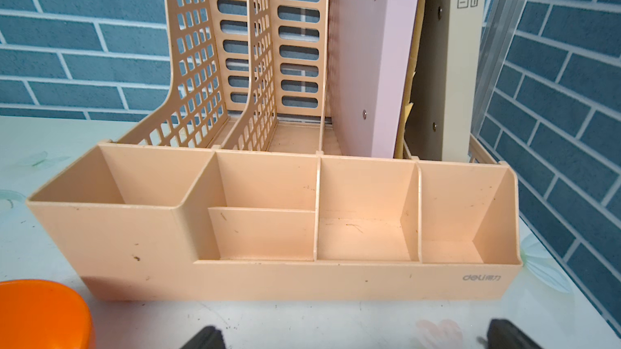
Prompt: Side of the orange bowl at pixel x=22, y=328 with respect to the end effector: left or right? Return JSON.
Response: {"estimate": "left"}

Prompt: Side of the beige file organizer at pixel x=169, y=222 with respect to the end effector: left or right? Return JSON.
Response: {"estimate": "left"}

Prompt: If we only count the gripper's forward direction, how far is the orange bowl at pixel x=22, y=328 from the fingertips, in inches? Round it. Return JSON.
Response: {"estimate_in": 2}

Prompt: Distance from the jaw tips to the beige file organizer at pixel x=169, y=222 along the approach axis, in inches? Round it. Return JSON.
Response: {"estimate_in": 3}

